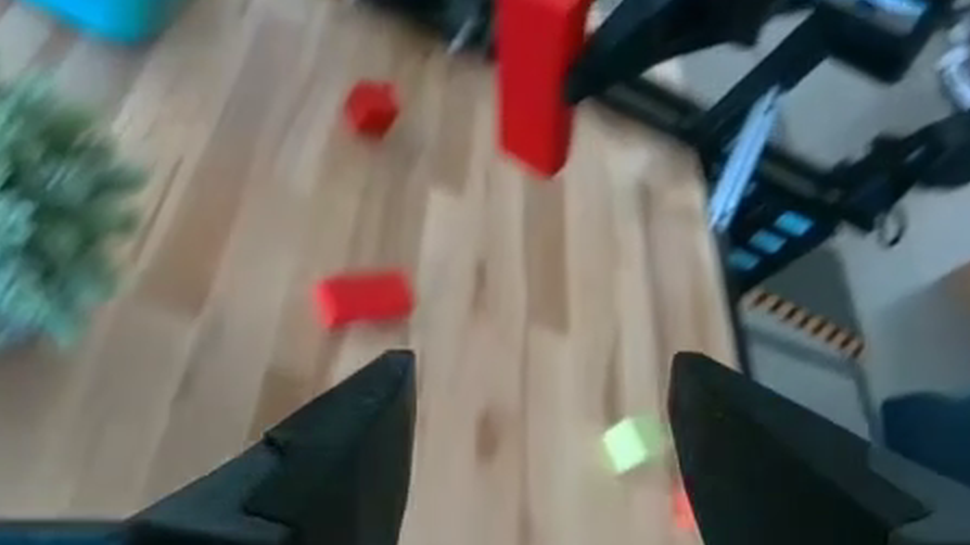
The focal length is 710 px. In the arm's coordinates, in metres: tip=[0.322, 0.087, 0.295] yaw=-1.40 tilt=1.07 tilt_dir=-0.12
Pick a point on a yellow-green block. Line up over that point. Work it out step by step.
Yellow-green block: pixel (632, 441)
Going straight down, the gripper lands: below the image
Gap right in the image: about 0.256 m
Gap up in the image: about 0.154 m
Image right, in the arm's axes = (cos(yaw), sin(yaw)) = (cos(-1.40), sin(-1.40)) = (0.170, -0.985)
Image up, in the arm's axes = (-sin(yaw), cos(yaw)) = (0.985, 0.170)
Move = gap right * image right + gap up * image up = 0.256 * (0.170, -0.985) + 0.154 * (0.985, 0.170) = (0.195, -0.226) m
Target = tip + move = (0.322, 0.087) + (0.195, -0.226) = (0.517, -0.139) m
Length of the move = sqrt(0.195^2 + (-0.226)^2) = 0.298 m
Lined up already (within 0.02 m)? 0.298 >= 0.02, so no
